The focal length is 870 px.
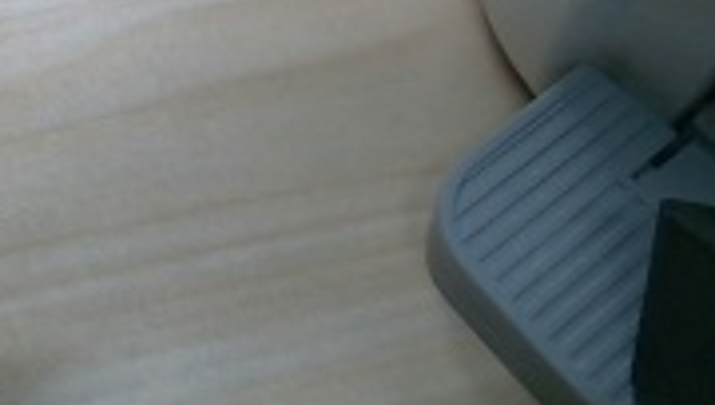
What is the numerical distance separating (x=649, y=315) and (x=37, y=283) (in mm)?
79

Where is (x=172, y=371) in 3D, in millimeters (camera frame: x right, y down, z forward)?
(-26, 23, 116)

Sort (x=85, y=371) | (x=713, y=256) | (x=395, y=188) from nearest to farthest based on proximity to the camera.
(x=713, y=256) → (x=85, y=371) → (x=395, y=188)

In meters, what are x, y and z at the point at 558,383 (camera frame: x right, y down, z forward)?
(0.023, 0.022, 0.107)

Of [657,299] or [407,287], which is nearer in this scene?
[657,299]

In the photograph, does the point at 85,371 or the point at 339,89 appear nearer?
the point at 85,371

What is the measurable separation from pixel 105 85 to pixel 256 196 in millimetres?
32

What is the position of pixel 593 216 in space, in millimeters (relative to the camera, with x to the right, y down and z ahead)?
(28, 2, 110)

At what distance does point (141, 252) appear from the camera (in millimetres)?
125

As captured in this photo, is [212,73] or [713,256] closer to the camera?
[713,256]

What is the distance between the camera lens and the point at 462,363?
0.126 m

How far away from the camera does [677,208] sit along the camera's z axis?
0.095 m

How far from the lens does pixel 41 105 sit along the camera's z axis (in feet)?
0.441

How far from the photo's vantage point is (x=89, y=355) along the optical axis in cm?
11.5

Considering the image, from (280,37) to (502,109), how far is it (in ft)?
0.133

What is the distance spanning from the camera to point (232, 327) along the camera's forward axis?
0.122 meters

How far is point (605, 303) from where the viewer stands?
0.342ft

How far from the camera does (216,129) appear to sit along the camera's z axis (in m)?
0.139

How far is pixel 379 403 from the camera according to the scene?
0.120m

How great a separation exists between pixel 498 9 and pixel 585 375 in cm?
7.3

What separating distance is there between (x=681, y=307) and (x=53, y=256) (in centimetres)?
8.2

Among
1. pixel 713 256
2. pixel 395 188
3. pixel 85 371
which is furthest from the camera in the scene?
pixel 395 188
